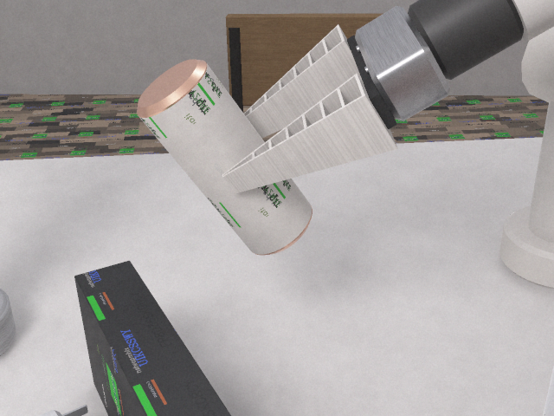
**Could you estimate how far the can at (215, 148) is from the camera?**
43.6 cm

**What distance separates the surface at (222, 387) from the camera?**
51.6 cm

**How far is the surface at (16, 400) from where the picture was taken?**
50.8 cm

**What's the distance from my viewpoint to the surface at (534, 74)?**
57.7 cm

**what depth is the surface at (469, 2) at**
40.3 cm

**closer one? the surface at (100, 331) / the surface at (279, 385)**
The surface at (100, 331)

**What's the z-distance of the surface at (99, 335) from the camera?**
44.1 cm

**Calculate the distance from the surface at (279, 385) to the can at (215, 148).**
18.7 cm

